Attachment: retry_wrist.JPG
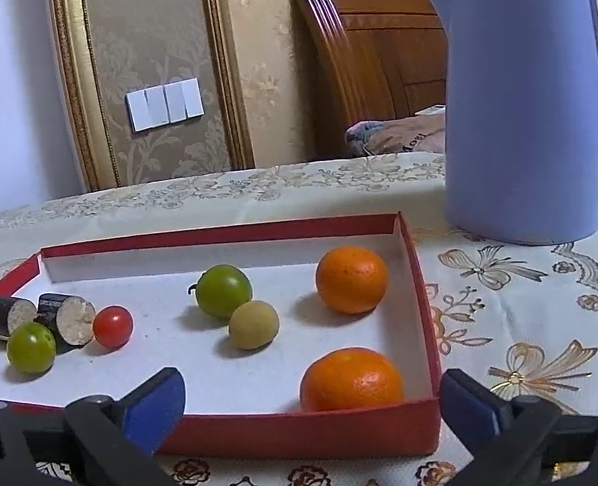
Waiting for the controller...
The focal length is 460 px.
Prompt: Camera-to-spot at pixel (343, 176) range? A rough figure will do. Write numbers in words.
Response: fifty-seven centimetres

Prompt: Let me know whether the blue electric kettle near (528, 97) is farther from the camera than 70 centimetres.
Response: no

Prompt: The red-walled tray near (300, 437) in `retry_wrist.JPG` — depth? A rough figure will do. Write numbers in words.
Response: seventeen centimetres

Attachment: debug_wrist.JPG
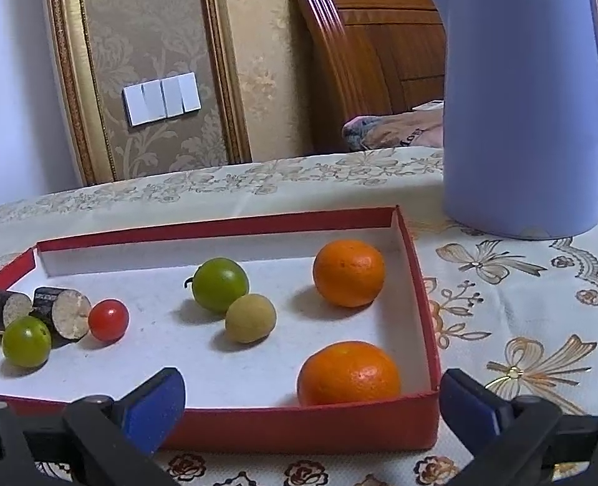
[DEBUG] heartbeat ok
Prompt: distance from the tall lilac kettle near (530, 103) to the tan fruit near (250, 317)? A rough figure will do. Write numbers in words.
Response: twenty-five centimetres

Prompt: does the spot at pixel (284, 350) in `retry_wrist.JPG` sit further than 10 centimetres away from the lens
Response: yes

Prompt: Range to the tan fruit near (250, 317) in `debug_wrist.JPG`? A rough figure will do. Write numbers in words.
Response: twenty-five centimetres

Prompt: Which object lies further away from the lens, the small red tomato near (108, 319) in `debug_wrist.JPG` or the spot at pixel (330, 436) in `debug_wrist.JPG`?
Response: the small red tomato near (108, 319) in `debug_wrist.JPG`

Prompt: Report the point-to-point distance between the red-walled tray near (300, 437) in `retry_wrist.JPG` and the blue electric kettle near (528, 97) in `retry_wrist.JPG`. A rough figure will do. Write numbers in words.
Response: twenty-nine centimetres

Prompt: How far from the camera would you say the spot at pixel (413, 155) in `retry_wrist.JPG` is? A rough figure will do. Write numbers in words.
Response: sixty-two centimetres

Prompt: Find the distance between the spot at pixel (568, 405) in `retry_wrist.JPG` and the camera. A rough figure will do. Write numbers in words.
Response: eighteen centimetres

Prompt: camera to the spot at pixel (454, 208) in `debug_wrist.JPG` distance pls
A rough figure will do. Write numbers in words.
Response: thirty-eight centimetres

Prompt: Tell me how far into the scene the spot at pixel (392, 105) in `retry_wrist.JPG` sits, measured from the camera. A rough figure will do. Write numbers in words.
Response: one hundred twenty-nine centimetres

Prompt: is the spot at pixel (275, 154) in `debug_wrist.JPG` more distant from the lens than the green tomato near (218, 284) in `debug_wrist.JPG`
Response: yes

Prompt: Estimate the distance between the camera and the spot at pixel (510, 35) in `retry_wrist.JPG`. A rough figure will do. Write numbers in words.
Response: thirty centimetres

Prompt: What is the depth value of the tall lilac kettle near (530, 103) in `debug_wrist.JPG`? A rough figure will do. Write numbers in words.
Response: thirty-one centimetres

